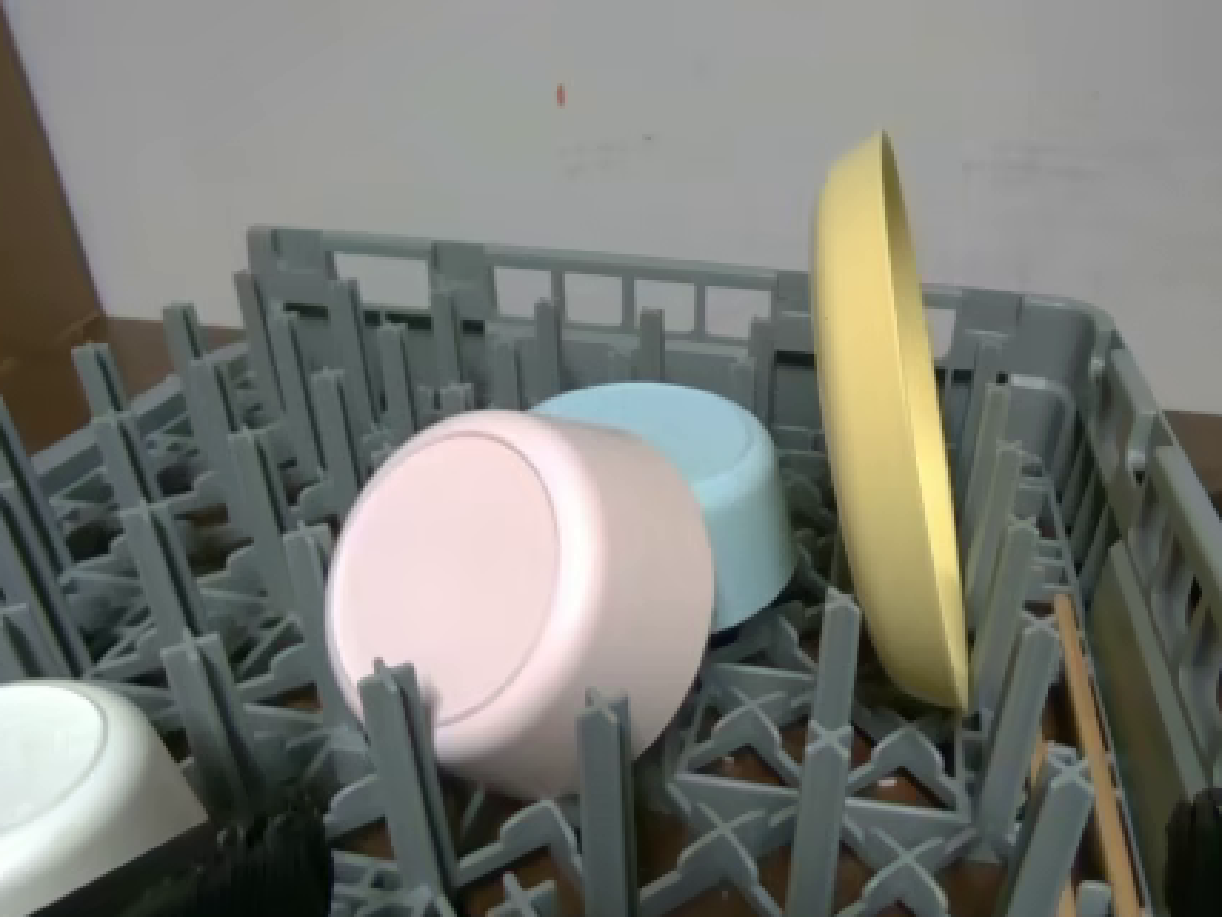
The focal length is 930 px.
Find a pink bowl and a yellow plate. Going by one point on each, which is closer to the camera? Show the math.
Pink bowl: pixel (521, 575), depth ≈ 24.6 cm
Yellow plate: pixel (877, 381), depth ≈ 22.3 cm
Compare the depths: 22.3 < 24.6
Closer to the camera: yellow plate
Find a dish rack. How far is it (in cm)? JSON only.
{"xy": [826, 847], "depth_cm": 23.1}
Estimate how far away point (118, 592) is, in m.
0.37
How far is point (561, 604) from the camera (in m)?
0.24
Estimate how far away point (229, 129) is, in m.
0.60
